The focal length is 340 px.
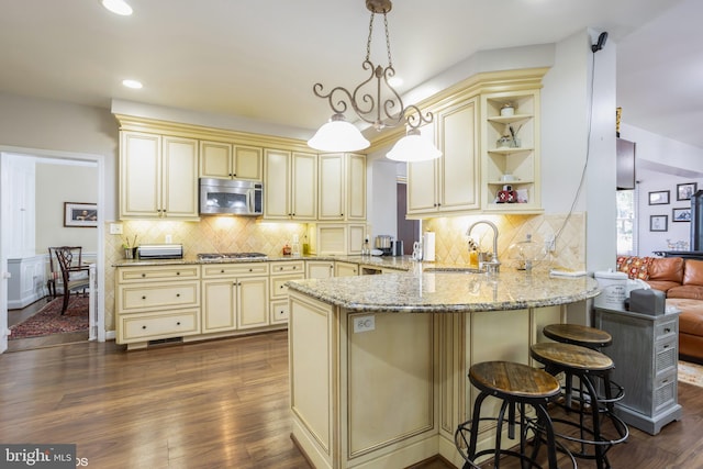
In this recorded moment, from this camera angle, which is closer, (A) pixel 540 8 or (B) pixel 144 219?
(A) pixel 540 8

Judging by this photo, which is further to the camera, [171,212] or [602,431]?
[171,212]

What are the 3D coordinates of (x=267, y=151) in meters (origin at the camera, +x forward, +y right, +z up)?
(4.53, -1.11, 1.10)

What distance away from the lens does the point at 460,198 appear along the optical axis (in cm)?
304

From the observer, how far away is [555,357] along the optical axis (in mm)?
1605

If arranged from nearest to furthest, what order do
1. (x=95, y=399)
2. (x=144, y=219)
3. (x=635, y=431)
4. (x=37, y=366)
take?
(x=635, y=431) → (x=95, y=399) → (x=37, y=366) → (x=144, y=219)

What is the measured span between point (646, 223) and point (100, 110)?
31.8 ft

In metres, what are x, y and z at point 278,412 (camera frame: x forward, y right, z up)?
(2.38, -0.51, -1.24)

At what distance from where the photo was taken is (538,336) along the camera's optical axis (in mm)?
2238

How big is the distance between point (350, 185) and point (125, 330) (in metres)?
3.15

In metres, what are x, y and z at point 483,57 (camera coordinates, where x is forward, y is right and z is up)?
(2.69, 1.04, 1.39)

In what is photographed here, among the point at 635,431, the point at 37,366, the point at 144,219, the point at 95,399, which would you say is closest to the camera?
the point at 635,431

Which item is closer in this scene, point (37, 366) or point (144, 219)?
point (37, 366)

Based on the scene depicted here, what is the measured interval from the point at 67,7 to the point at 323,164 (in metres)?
3.02

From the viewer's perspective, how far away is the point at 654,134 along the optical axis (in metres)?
5.03

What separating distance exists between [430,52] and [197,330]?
144 inches

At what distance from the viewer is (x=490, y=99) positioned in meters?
2.83

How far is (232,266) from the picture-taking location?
4027 millimetres

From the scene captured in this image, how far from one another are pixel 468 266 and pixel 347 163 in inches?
93.6

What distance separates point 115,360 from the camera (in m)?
3.35

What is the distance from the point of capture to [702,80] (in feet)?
11.0

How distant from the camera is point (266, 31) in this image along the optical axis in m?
2.48

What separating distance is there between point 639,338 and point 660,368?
222 mm
